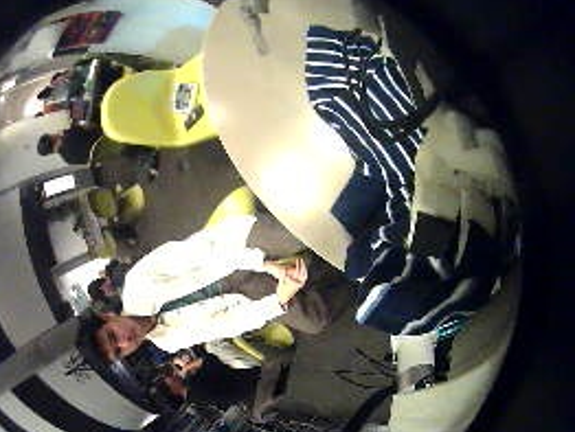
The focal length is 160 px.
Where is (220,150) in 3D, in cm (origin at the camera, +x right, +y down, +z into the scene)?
(-50.6, -56.3, 125.9)

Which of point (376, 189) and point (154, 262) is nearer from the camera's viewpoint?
point (376, 189)

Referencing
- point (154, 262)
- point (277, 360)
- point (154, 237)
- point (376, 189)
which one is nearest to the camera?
point (376, 189)

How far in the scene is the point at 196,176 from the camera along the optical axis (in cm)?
140.0

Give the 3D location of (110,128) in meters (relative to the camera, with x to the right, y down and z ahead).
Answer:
(-0.749, -0.492, 0.443)

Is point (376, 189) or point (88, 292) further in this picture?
point (88, 292)

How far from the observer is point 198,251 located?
1.849 ft

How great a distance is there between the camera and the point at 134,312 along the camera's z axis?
34.7 cm

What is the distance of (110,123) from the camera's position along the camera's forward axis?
0.444m

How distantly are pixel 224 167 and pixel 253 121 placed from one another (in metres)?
1.094

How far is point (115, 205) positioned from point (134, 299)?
6.667 ft

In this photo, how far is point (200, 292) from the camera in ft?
1.905

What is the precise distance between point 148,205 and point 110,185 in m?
2.010

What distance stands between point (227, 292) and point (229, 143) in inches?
24.15

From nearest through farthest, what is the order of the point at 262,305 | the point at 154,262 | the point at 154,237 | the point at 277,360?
the point at 154,262 < the point at 262,305 < the point at 277,360 < the point at 154,237

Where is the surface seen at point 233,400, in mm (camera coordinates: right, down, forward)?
(-256, 1290, 658)

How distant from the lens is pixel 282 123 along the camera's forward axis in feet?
0.946

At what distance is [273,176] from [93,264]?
27.949ft

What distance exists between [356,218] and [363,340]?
4.652 ft

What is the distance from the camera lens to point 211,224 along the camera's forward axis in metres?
0.786

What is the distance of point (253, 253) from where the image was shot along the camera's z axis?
60.1cm

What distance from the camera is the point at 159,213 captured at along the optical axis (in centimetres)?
177.9

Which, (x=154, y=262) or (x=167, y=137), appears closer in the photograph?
(x=154, y=262)
